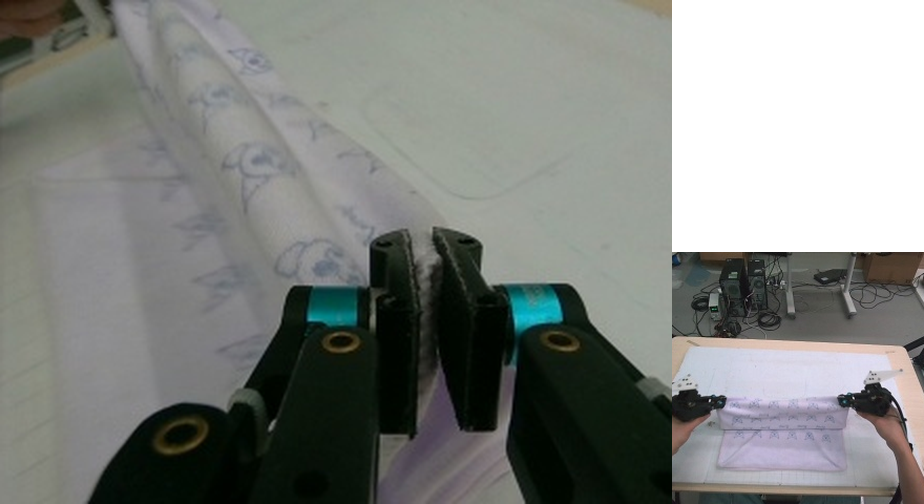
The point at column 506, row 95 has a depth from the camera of 29.8 centimetres.
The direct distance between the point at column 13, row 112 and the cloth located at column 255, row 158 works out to 39.8 centimetres.
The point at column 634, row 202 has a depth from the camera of 22.3 centimetres.
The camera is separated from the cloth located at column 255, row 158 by 19.9 centimetres.
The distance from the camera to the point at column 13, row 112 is 46.7 centimetres.
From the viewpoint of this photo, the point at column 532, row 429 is 6.7 centimetres away.
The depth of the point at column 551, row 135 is 26.6 centimetres.
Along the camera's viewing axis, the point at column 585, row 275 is 20.6 centimetres out.
